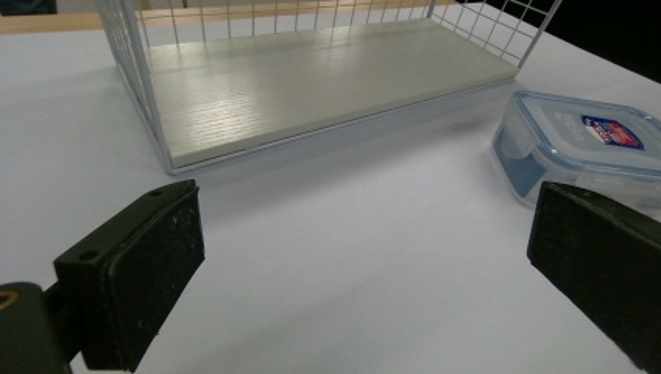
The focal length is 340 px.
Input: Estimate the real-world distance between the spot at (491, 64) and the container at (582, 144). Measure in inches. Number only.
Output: 8.0
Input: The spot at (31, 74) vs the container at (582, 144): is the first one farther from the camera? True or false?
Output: True.
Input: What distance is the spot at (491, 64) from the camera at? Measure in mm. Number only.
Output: 393
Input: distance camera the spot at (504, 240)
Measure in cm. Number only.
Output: 22.6
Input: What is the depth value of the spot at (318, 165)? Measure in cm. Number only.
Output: 24.7
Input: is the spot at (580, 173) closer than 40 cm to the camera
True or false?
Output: True.
